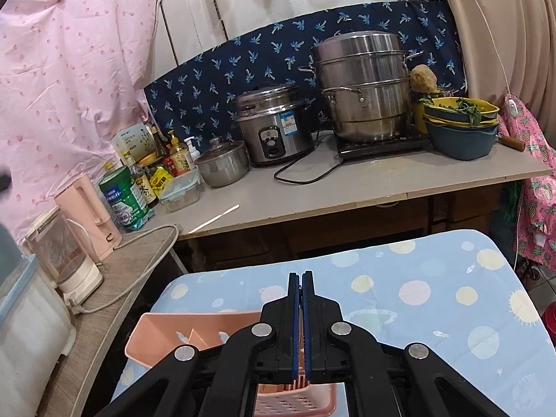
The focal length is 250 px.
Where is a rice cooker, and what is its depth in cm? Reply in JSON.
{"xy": [271, 132], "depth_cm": 74.7}
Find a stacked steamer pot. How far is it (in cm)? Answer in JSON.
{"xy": [362, 88], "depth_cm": 57.0}
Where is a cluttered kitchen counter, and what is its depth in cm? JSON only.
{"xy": [378, 195], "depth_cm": 51.7}
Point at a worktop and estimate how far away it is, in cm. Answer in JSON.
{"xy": [438, 295], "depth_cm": 30.5}
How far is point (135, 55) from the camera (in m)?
0.758
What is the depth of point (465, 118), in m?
0.468
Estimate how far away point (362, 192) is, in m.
0.545
